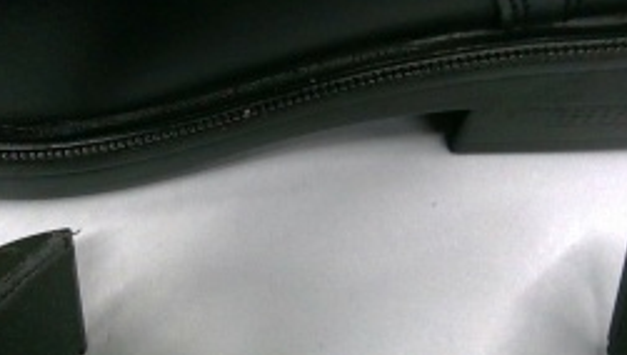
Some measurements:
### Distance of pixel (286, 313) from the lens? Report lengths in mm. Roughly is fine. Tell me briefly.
About 111 mm from the camera.

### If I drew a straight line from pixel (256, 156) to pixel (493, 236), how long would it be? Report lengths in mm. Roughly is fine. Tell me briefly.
approx 56 mm

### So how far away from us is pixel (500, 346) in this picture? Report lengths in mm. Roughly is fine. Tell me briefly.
Maybe 109 mm.

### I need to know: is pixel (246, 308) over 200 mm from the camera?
no

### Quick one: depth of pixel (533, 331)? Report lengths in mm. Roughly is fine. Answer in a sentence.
It's roughly 110 mm from the lens.

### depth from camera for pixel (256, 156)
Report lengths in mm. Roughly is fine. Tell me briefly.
Roughly 126 mm.

